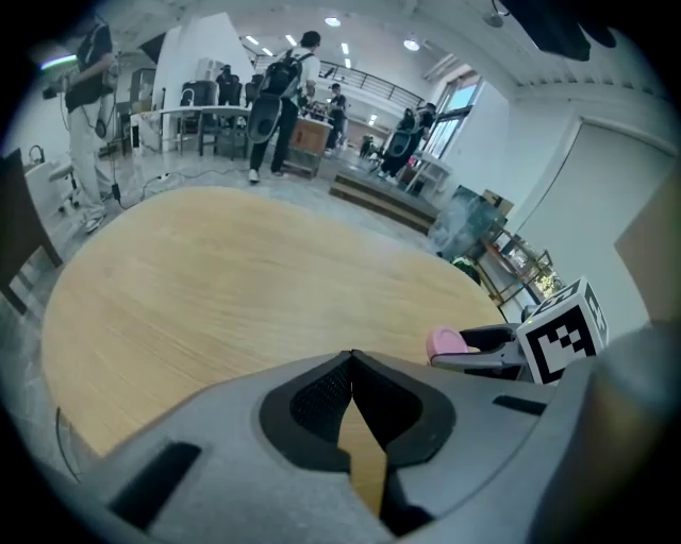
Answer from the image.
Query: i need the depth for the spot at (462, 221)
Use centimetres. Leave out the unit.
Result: 142
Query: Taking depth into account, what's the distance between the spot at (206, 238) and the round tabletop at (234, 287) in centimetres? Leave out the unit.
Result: 11
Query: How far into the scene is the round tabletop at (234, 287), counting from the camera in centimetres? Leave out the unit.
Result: 17
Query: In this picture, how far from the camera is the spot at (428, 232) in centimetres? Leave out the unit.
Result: 203
